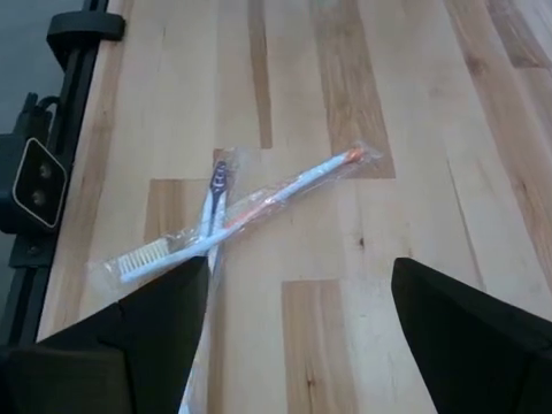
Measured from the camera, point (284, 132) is 285 millimeters away.
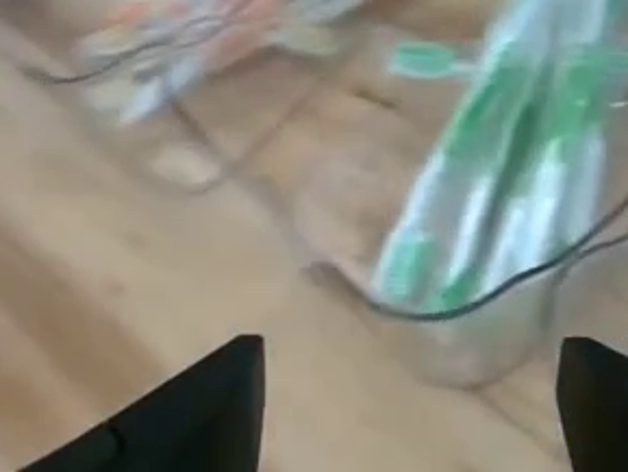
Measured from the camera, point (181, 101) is 417 millimeters away.
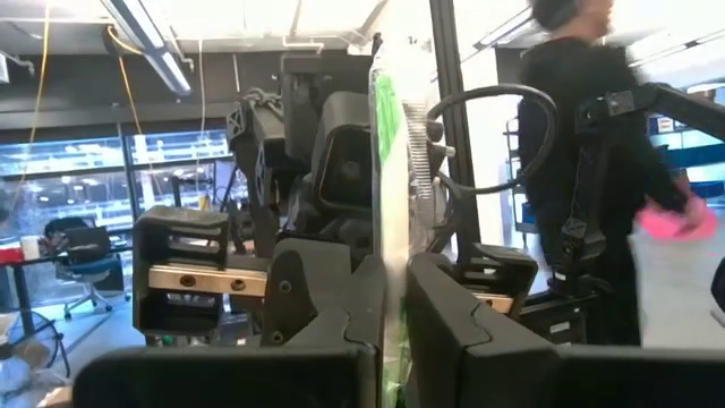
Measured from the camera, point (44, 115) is 3750 millimeters away.
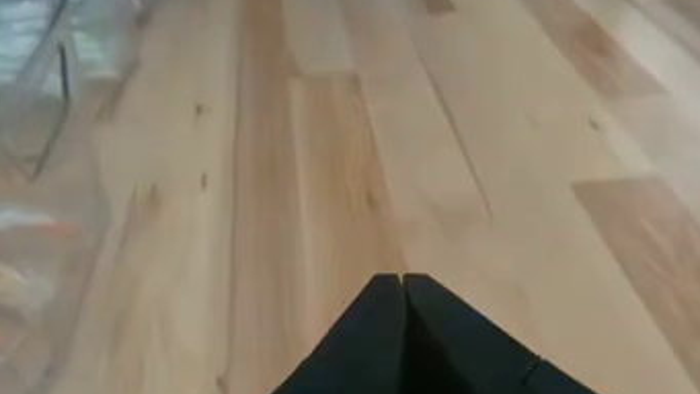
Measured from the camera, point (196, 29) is 517 millimeters away.
